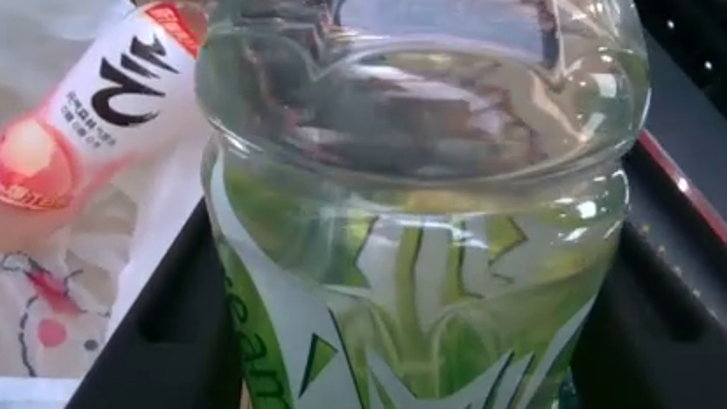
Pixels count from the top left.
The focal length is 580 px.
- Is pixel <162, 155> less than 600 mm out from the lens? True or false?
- true
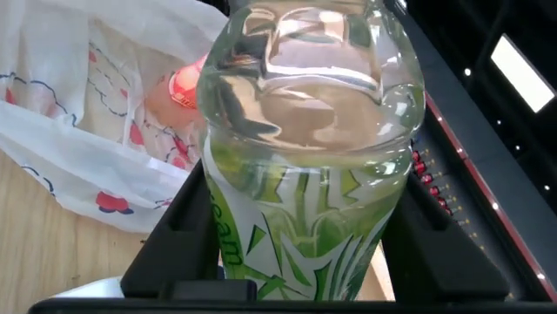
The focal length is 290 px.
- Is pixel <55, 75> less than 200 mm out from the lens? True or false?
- false
